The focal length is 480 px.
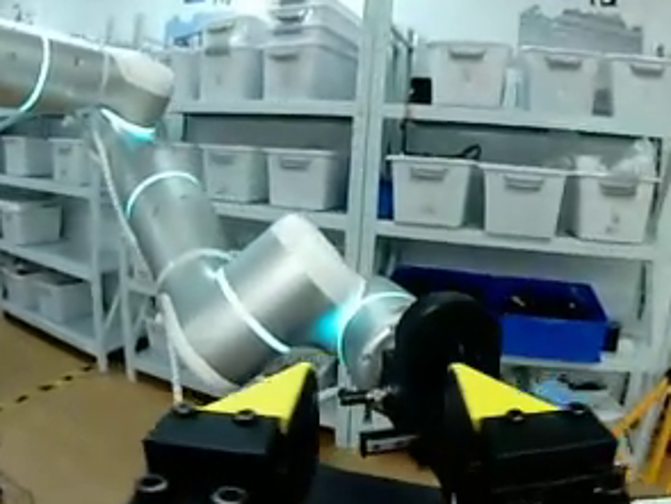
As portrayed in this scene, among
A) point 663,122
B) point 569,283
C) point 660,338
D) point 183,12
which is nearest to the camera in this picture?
point 663,122

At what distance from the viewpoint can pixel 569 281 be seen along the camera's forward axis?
78.49 inches

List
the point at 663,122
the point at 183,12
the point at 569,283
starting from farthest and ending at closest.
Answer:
the point at 183,12, the point at 569,283, the point at 663,122

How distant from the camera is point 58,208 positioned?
277.6 cm

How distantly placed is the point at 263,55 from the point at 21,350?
7.066ft

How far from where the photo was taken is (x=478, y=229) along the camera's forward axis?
5.217 ft

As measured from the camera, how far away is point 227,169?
1.972m

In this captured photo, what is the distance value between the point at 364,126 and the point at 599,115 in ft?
2.796

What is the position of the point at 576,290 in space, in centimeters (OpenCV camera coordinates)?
(101.9, 18.7, 187.3)

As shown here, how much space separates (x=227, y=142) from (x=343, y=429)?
1499 mm

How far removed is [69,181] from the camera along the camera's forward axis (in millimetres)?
2235

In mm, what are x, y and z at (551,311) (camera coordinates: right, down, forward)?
(827, 247, 1730)

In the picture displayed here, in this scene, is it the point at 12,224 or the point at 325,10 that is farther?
the point at 12,224

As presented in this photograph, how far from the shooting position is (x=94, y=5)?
2.742m

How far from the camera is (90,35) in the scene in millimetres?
2770

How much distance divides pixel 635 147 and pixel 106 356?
2.570m

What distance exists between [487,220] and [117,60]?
4.143ft

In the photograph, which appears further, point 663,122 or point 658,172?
point 658,172

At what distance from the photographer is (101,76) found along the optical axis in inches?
20.68

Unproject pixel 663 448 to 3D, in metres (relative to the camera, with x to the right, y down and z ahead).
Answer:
(1.137, 0.752, 1.332)

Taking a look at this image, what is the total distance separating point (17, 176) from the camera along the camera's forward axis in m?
2.450

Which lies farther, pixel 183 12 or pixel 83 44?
pixel 183 12

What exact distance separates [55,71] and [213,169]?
1566 millimetres
